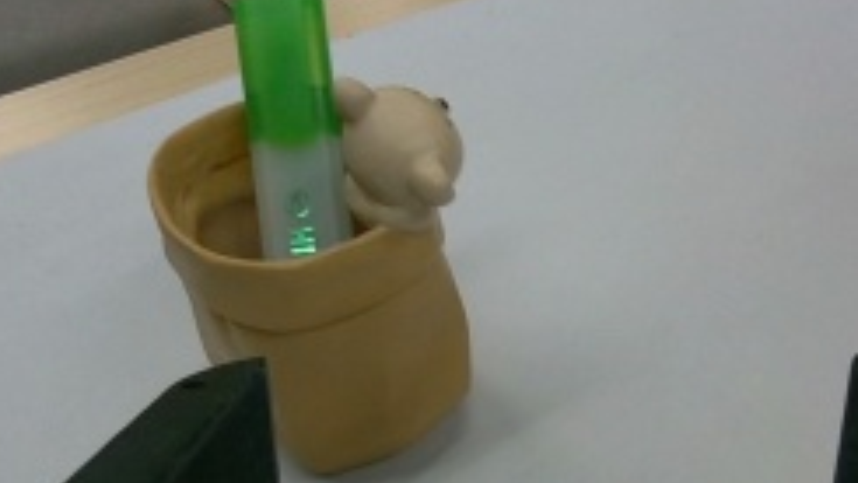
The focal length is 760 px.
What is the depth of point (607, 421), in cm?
24.1
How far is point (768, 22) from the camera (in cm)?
42.0
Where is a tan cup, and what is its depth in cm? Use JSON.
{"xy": [351, 316], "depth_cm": 18.2}
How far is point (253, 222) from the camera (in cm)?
22.9
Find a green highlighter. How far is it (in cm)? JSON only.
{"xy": [292, 127], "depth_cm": 20.2}
